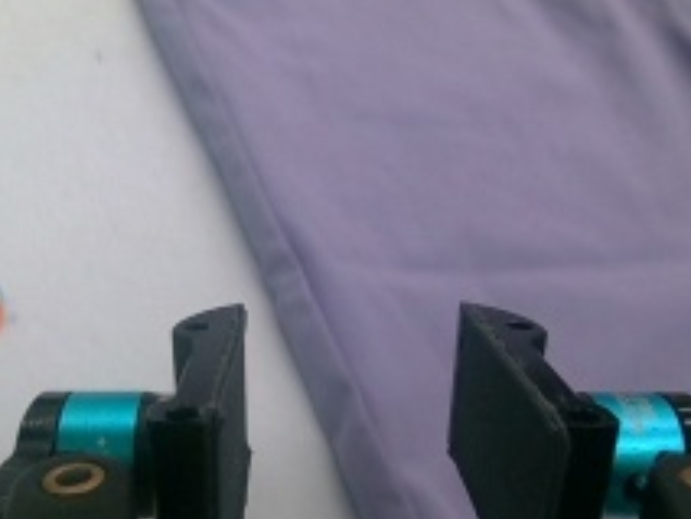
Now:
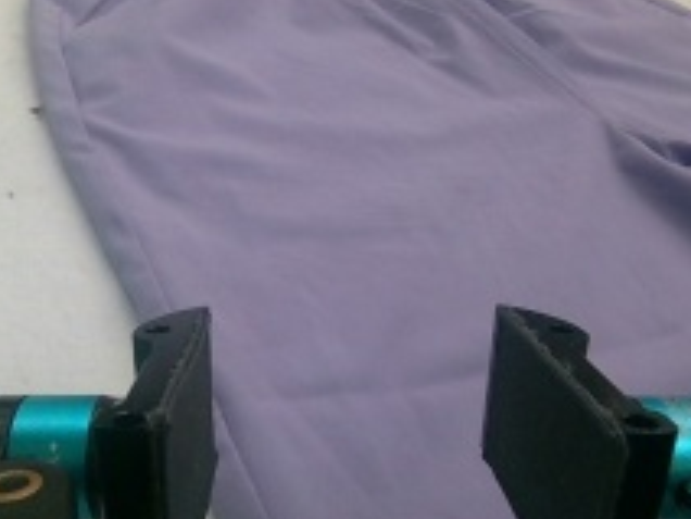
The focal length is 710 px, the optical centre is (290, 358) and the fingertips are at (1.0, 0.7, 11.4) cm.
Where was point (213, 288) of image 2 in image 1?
[296, 160]
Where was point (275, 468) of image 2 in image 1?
[356, 323]
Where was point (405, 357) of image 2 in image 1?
[474, 245]
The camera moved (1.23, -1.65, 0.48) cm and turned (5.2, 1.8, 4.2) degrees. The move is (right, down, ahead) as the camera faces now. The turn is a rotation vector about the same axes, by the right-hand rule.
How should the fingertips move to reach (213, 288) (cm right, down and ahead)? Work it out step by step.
Match in image 1: (296, 160)
Lens distortion: small
With the camera's turn undone = (296, 160) rotated by (-5.2, -1.8, -4.2) degrees = (262, 229)
Disparity in y = 229 − 288 = -59 px
Pixels from centre = 229 − 358 = -129 px
Depth = (focal length × move down − pixels from centre × move ahead) ÷ disparity = (710 × (-1.65) − (-129) × 0.48) ÷ (-59) = (-1171.5 − (-61.92)) ÷ (-59) = -1109.58 ÷ (-59) = 18.8 cm
Right of the camera = (x − centre x) × depth ÷ focal length = (213 − 290) × 18.8 ÷ 710 = -2.0 cm
Down from the camera = (y − centre y) × depth ÷ focal length = (288 − 358) × 18.8 ÷ 710 = -1.9 cm
Offset = (right, down, depth) − fingertips = (-2.0, -1.9, 18.8) − (1.0, 0.7, 11.4) = (-3.0, -2.6, 7.4) cm
Would the fingertips close on that exact spot? no
